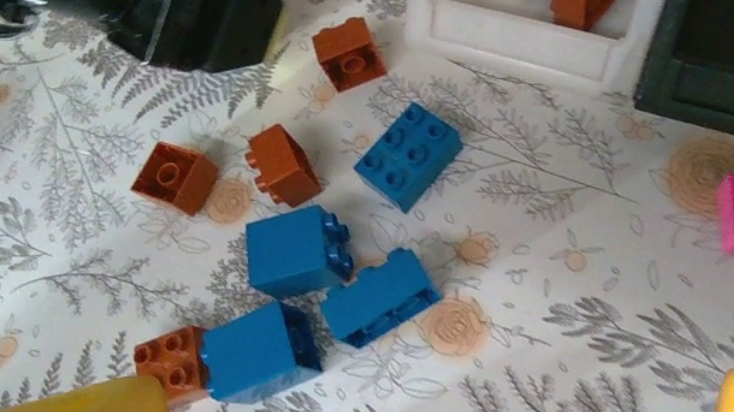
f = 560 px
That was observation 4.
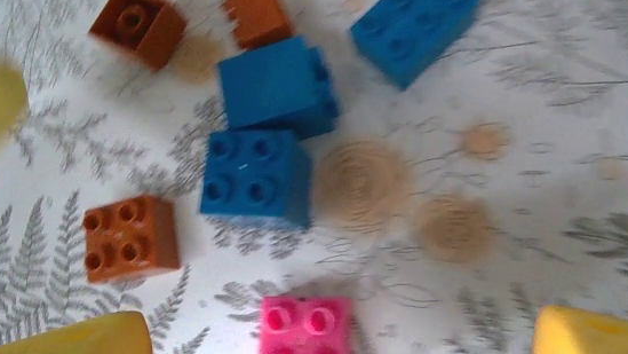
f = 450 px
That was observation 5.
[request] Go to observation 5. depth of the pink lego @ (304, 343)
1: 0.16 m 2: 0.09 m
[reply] 1: 0.16 m
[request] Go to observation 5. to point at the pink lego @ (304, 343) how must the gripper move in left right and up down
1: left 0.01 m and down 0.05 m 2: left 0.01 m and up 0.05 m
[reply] 1: left 0.01 m and down 0.05 m
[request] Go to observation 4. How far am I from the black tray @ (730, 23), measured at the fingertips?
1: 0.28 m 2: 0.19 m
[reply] 1: 0.28 m
